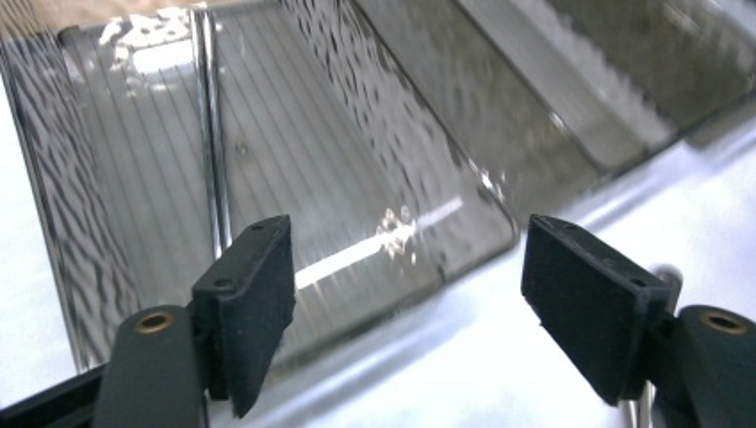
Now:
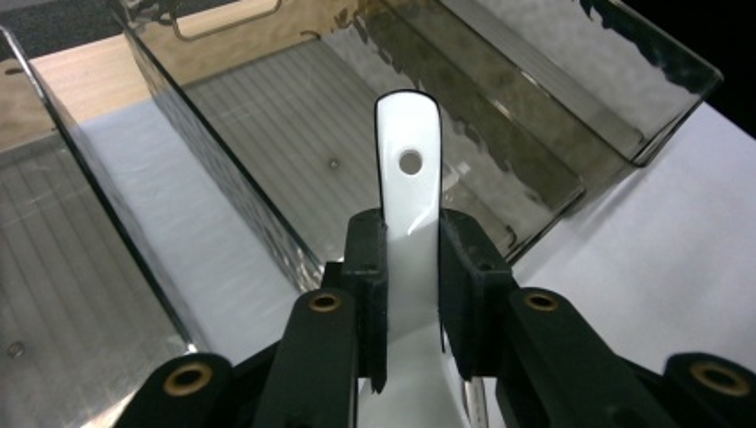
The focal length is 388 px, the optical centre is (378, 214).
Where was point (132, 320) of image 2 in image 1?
[327, 148]
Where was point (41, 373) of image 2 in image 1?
[260, 171]
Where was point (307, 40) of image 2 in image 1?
out of view
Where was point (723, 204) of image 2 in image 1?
out of view
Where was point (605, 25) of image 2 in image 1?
out of view
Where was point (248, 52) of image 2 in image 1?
out of view
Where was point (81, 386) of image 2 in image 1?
[289, 187]
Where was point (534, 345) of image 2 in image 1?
on the gripper
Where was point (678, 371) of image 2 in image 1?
on the gripper
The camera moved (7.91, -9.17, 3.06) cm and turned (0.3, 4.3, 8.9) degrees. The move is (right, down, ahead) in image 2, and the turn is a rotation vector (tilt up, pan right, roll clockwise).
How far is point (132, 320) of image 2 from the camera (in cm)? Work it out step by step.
Match in image 1: (327, 148)
Lens distortion: small
Corrected for the turn = (327, 148) rotated by (-0.3, -4.3, -8.9) degrees = (288, 160)
Disparity in y = 160 - 320 = -160 px
Pixels from centre = 160 - 214 = -54 px
Depth = (focal length × move down - pixels from centre × move ahead) / disparity = (388 × (-9.17) - (-54) × 3.06) / (-160) = (-3557.96 - (-165.24)) / (-160) = -3392.72 / (-160) = 21.2 cm
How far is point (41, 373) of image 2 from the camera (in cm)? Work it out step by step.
Match in image 1: (260, 171)
Lens distortion: small
Corrected for the turn = (260, 171) rotated by (-0.3, -4.3, -8.9) degrees = (222, 193)
Disparity in x = 222 - 41 = 181 px
Pixels from centre = 222 - 378 = -156 px
Depth = (focal length × move right - pixels from centre × move ahead) / disparity = (388 × 7.91 - (-156) × 3.06) / 181 = (3069.08 - (-477.36)) / 181 = 3546.44 / 181 = 19.6 cm
